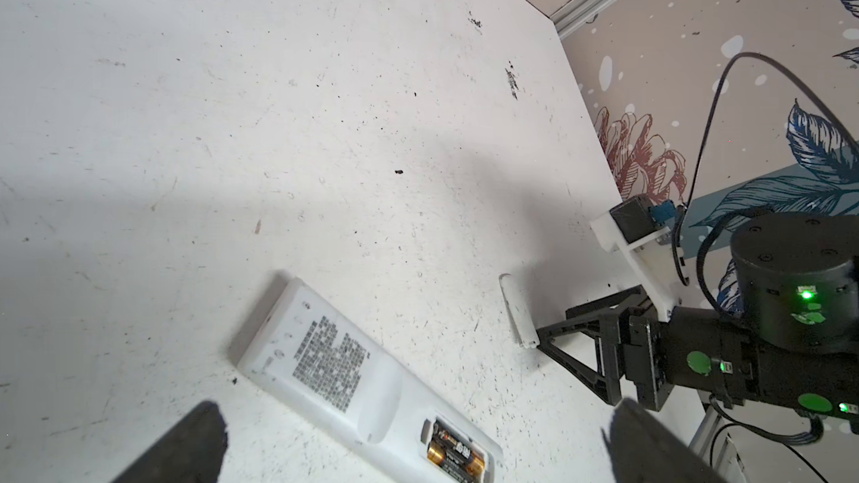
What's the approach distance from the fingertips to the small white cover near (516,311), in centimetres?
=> roughly 22.0 centimetres
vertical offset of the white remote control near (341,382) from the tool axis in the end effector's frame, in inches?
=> 3.5 inches down
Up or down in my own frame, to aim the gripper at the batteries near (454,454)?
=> down
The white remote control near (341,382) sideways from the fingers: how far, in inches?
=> 1.4 inches to the left
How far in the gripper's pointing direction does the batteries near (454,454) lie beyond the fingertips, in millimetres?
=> roughly 85 millimetres
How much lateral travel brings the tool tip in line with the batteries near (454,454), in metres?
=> 0.025 metres to the right
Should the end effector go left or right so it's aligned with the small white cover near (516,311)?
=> right
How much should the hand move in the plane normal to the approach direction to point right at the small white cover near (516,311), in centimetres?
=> 9.7 centimetres to the right, 17.2 centimetres down
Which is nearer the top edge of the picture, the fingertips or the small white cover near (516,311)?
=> the small white cover near (516,311)
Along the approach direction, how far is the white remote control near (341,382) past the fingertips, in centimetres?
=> roughly 8.2 centimetres
